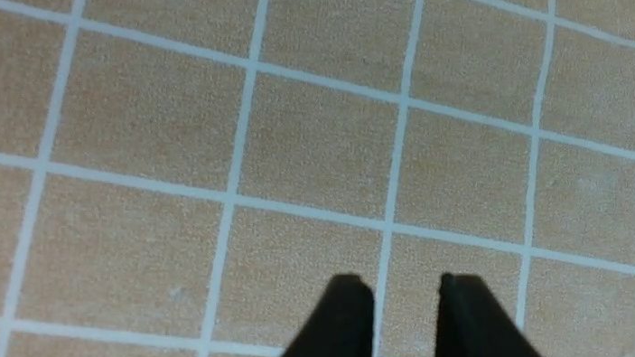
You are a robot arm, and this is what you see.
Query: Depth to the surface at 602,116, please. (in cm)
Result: Roughly 27 cm from the viewpoint.
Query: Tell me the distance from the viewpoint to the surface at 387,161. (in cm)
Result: It's 24 cm away.
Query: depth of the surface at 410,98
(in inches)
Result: Roughly 10 in.
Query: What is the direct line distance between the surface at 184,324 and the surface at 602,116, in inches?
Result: roughly 6 in
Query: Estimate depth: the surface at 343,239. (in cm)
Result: Somewhere near 23 cm.
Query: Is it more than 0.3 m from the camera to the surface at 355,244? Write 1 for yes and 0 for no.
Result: 0
